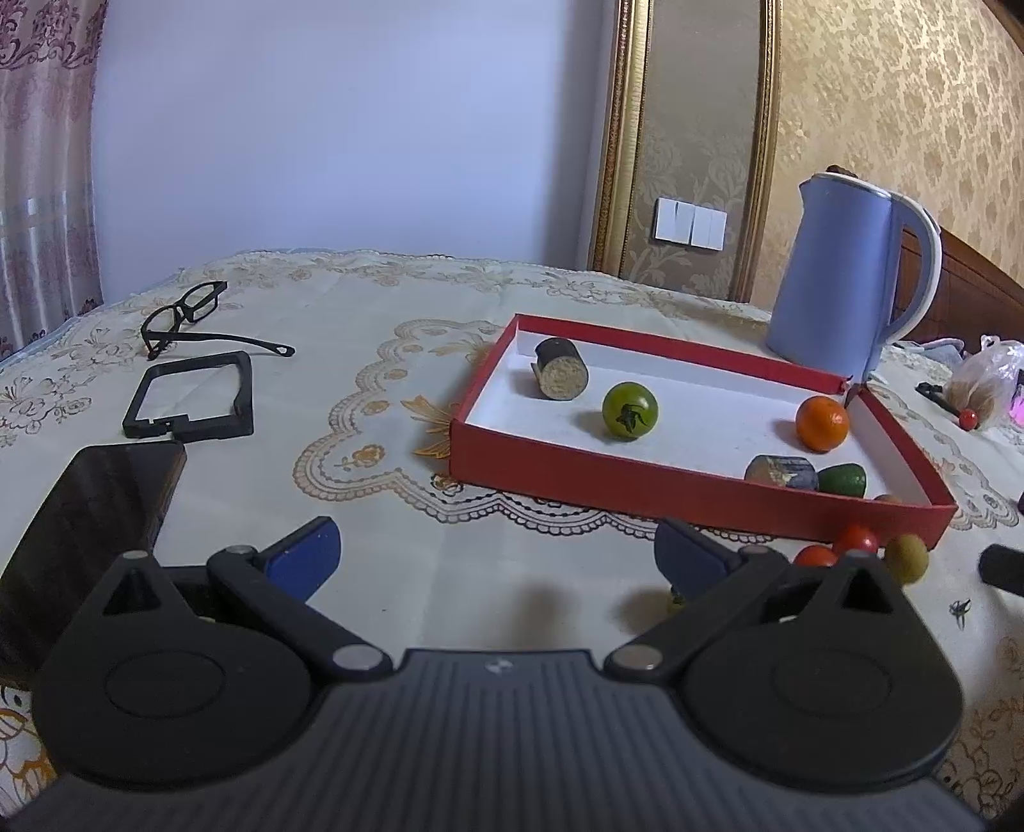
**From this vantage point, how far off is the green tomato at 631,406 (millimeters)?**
270 mm

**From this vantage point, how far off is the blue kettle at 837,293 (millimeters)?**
414 mm

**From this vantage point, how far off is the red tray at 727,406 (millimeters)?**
341 mm

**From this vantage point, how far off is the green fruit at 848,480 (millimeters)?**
216 mm

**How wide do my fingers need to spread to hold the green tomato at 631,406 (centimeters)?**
3.4 cm

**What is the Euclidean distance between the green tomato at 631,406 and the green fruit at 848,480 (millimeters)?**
140 mm

